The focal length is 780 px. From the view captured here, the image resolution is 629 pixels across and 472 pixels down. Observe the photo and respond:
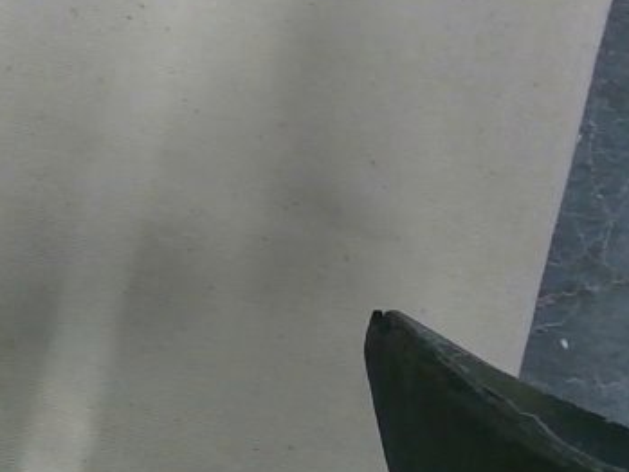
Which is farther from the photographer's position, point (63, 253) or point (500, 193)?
point (500, 193)

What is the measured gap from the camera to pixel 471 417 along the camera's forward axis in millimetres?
103

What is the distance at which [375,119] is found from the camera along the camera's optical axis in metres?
0.17

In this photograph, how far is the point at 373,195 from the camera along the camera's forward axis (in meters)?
0.17

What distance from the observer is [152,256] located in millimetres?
153

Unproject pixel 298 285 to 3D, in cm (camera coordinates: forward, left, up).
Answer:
(16.2, 0.4, -1.0)

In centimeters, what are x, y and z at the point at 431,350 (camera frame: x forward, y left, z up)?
(12.3, -1.7, -1.7)

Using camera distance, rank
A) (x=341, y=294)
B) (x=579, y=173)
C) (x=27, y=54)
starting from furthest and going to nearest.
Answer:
(x=579, y=173) > (x=341, y=294) > (x=27, y=54)

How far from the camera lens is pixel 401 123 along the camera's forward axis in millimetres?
168

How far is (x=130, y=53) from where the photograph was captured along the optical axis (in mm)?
150

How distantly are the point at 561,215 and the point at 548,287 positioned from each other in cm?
1.6

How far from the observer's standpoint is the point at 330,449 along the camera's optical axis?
0.543 ft

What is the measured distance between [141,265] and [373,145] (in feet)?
0.18

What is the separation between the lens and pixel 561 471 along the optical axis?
3.20 inches

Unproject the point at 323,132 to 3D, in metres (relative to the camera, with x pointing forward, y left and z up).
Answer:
(0.163, -0.001, 0.021)

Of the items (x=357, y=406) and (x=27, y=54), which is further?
(x=357, y=406)

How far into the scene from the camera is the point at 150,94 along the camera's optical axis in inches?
5.97

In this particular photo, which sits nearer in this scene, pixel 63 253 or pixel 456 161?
pixel 63 253

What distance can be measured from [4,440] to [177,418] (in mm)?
35

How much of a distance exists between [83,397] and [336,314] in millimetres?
54

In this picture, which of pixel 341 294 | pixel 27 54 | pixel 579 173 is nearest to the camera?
pixel 27 54

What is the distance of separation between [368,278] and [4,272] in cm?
7.4

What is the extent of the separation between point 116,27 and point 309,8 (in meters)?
0.04
